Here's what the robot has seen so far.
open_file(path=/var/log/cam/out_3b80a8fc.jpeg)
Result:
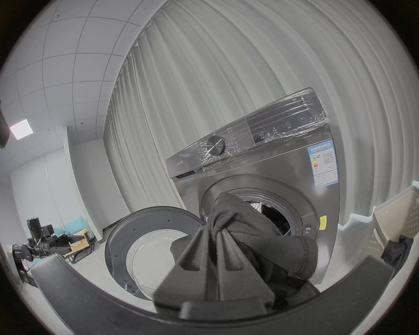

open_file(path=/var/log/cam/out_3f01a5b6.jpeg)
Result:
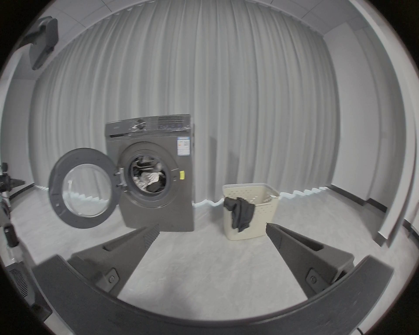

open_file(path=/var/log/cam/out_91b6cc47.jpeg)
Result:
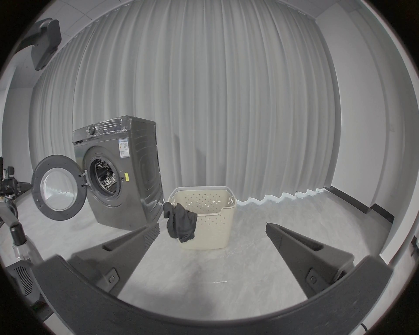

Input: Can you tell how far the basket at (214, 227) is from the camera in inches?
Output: 22.9 in.
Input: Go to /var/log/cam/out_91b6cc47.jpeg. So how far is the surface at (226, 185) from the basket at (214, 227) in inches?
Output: 20.7 in.
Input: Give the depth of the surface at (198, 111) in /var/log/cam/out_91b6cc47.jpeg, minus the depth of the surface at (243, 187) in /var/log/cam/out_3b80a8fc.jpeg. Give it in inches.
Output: 22.2 in.
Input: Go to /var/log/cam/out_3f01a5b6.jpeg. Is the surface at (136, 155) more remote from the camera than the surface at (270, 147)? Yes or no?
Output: No.
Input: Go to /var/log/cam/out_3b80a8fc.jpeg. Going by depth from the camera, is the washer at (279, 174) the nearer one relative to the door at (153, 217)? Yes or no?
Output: Yes.
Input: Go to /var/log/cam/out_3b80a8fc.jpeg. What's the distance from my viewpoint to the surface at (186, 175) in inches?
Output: 17.8 in.
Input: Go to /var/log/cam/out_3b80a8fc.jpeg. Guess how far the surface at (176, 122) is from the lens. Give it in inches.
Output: 35.8 in.
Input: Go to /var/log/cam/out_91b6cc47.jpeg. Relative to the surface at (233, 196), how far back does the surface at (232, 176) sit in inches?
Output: 15.7 in.
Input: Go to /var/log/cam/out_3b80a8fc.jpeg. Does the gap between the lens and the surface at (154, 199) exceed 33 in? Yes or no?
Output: Yes.
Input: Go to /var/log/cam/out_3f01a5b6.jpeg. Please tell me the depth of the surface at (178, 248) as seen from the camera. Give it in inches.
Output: 25.8 in.
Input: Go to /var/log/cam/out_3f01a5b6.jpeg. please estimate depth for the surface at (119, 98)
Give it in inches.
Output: 33.2 in.
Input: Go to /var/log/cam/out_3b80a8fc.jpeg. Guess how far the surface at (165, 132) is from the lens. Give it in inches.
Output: 40.4 in.
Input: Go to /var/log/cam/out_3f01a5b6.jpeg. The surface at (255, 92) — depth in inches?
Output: 37.6 in.
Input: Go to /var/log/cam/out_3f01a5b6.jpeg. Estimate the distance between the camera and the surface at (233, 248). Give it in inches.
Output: 26.2 in.
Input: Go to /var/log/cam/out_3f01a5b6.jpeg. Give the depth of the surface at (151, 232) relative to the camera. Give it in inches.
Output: 3.2 in.
